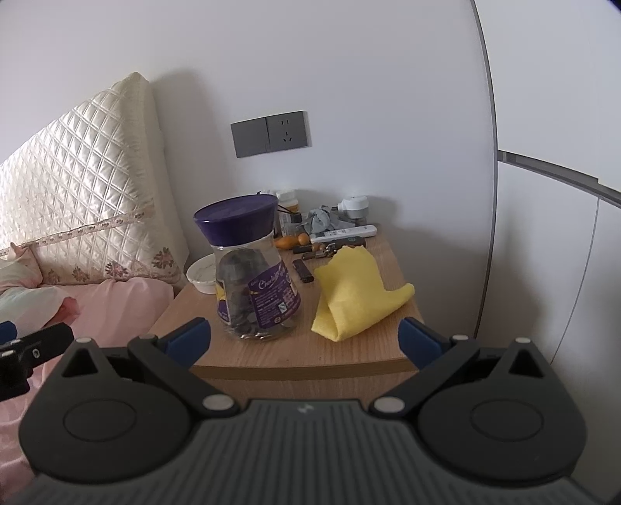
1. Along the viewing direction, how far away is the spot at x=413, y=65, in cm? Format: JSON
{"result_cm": 53.4}
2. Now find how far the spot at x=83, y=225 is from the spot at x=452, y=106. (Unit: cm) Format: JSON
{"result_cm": 97.2}
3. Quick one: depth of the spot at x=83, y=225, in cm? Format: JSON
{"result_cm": 60.9}
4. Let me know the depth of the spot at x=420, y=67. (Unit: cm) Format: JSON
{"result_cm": 53.3}
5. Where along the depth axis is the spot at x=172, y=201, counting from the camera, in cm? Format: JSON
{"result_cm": 69.2}
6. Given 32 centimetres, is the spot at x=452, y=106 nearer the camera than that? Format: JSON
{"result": false}
